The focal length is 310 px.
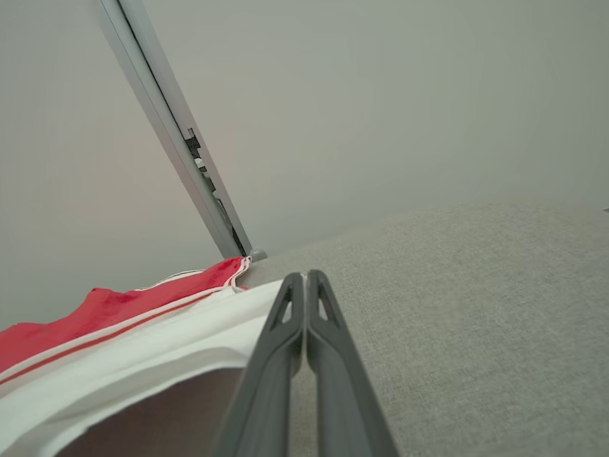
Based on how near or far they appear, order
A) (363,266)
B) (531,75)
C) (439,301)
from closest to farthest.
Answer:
(439,301), (363,266), (531,75)

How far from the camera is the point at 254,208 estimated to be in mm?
599

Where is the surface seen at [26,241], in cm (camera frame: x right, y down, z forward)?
(-51.4, 2.4, 55.9)

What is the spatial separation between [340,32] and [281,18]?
92 mm

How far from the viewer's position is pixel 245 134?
53.4 cm

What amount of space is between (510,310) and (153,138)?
53.6cm

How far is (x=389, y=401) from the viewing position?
174mm

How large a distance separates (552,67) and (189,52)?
2.004ft

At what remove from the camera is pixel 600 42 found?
52.0 cm

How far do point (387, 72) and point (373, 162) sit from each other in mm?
149

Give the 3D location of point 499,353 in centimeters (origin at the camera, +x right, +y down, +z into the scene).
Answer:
(11.3, 7.3, 18.1)

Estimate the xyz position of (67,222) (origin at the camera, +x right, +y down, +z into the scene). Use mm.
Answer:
(-430, -11, 554)

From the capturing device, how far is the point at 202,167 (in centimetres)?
55.9

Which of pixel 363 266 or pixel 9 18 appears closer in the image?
pixel 363 266

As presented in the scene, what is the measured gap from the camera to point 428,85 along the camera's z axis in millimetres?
527

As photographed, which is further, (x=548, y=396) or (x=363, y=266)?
(x=363, y=266)

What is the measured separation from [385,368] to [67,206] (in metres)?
0.599

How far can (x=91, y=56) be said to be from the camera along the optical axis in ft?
1.480

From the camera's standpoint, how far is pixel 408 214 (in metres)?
0.367

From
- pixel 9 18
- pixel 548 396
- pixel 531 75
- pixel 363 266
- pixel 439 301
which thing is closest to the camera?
pixel 548 396

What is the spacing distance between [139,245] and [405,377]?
556 millimetres

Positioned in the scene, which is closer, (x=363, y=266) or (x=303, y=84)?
(x=363, y=266)

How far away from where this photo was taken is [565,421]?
0.143 metres
